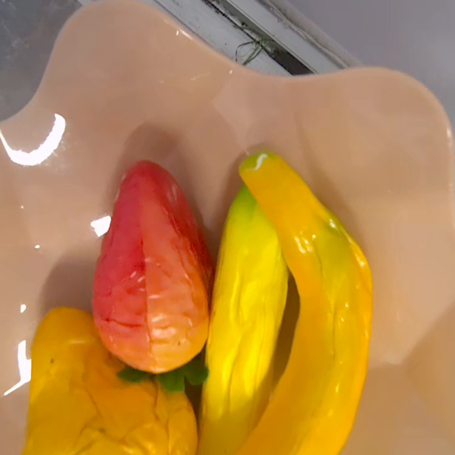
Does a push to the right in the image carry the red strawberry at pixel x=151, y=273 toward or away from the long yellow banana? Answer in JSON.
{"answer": "toward"}
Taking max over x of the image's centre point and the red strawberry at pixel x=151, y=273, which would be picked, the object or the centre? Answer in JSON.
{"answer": "the centre"}
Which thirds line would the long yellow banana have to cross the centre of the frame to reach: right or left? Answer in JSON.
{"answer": "left"}
